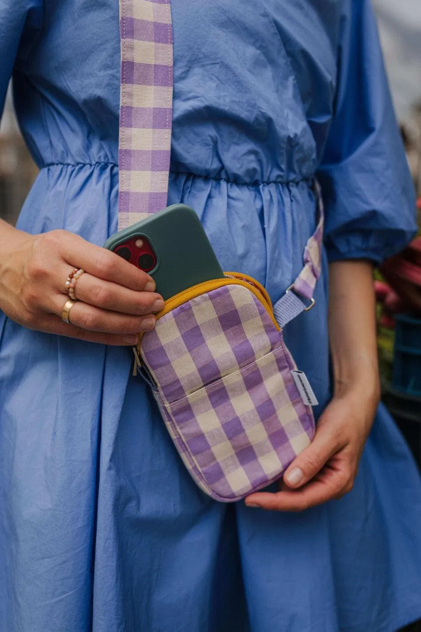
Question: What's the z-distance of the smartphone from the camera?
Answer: ~56.7 centimeters

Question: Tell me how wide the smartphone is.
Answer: ~7.2 centimeters

